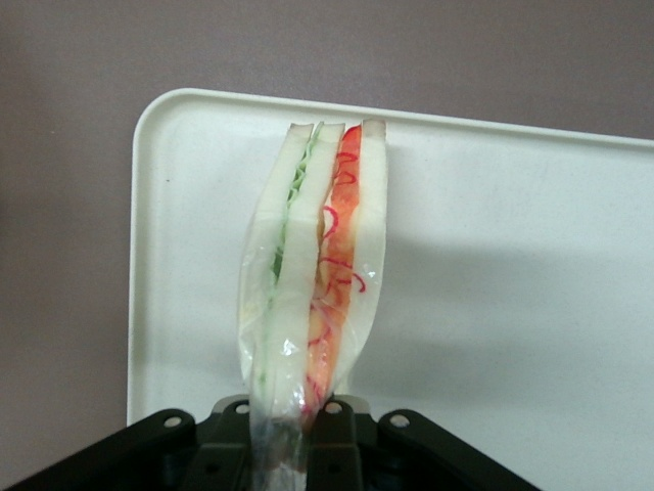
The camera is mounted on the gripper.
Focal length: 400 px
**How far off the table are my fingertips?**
approx. 3.4 in

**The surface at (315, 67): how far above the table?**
approx. 0.0 in

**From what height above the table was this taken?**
approx. 9.3 in

